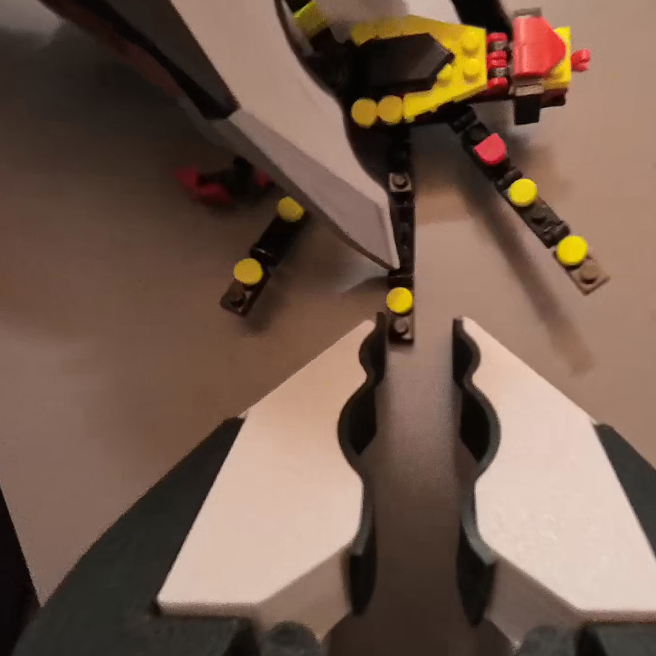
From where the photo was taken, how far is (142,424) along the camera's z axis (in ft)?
0.543

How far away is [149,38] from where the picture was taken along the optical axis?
10.7cm

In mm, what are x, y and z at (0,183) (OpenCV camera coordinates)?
(-105, -46, 196)

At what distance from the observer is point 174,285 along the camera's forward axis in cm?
17.7

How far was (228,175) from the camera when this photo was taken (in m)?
0.178

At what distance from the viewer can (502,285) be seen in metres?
0.158

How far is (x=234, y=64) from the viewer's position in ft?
0.377

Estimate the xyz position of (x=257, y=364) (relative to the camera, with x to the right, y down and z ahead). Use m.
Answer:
(-0.020, 0.013, 0.165)

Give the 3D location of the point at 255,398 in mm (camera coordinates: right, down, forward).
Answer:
(-21, 23, 162)

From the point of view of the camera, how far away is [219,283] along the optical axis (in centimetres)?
17.4

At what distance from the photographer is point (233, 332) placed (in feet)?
0.555

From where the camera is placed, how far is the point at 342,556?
0.223ft
